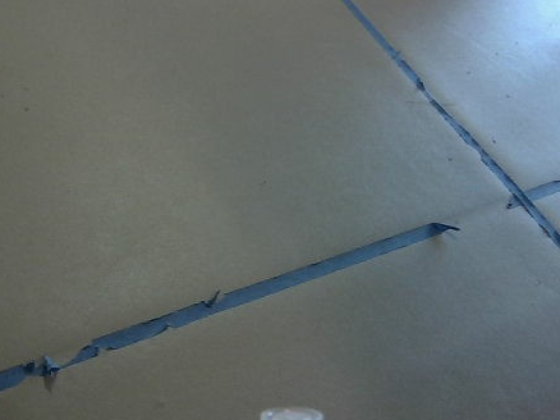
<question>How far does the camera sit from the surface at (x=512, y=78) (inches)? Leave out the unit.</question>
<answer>22.8</answer>
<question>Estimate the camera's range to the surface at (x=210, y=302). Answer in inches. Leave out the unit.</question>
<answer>13.7</answer>
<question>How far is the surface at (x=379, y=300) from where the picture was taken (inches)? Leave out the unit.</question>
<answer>14.9</answer>
